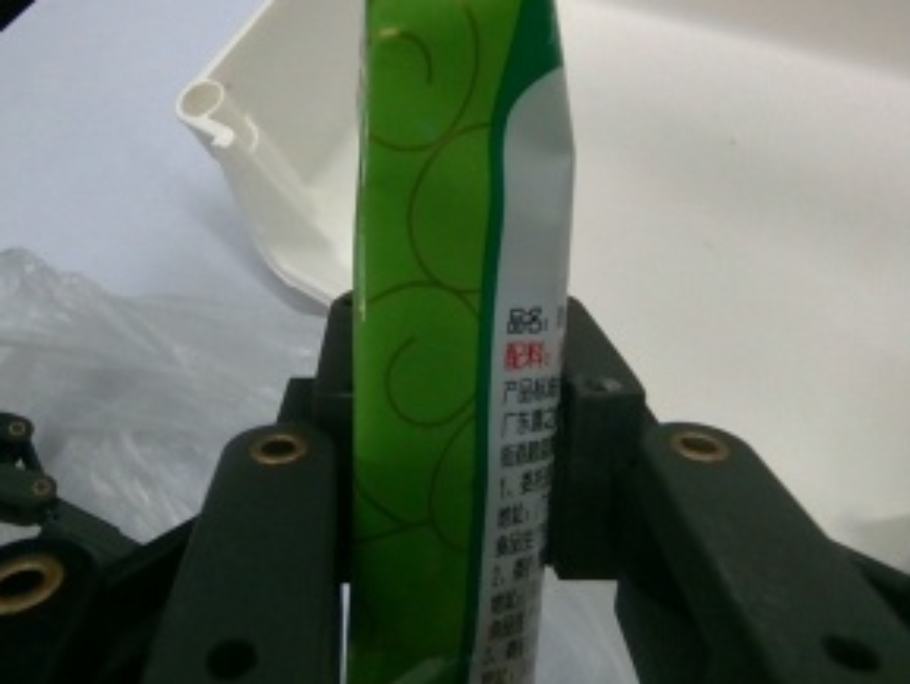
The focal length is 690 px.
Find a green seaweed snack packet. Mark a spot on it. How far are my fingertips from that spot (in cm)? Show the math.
Where the fingertips would meet: pixel (465, 360), depth ≈ 11.2 cm
Green seaweed snack packet: pixel (464, 124), depth ≈ 6.6 cm
Forward = object depth - fingertip depth = 6.6 - 11.2 = -4.6 cm
Right of the fingertips ≈ -0.4 cm
Down from the fingertips ≈ -2.5 cm
Total distance = √(forward² + right² + down²) = √((-4.6)² + (-0.4)² + (-2.5)²) = 5.3 cm
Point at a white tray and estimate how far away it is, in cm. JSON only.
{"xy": [826, 96], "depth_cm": 27.2}
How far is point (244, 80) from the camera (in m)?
0.261
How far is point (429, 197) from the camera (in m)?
0.068
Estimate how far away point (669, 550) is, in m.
0.064
